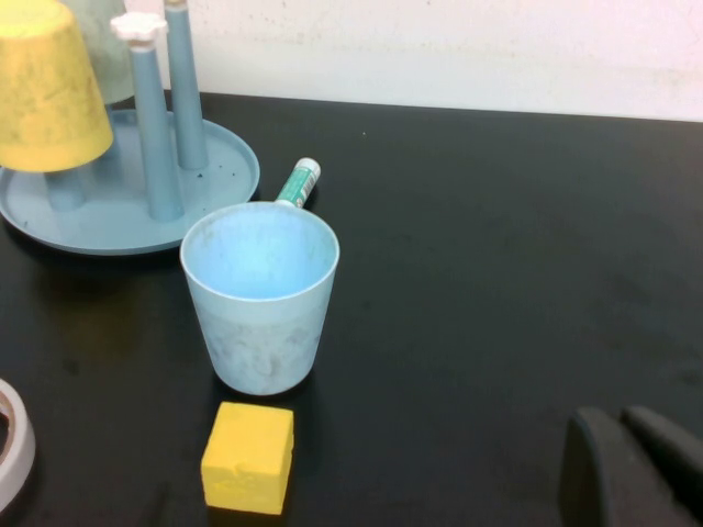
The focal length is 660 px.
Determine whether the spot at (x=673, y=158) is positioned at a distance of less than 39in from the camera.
Yes.
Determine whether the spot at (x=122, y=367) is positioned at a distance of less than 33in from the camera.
Yes.
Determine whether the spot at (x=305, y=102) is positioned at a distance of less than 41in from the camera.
Yes.
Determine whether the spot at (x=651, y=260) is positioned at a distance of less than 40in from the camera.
Yes.
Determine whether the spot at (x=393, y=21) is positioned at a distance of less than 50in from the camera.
Yes.
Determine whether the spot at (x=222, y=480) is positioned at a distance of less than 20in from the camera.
Yes.
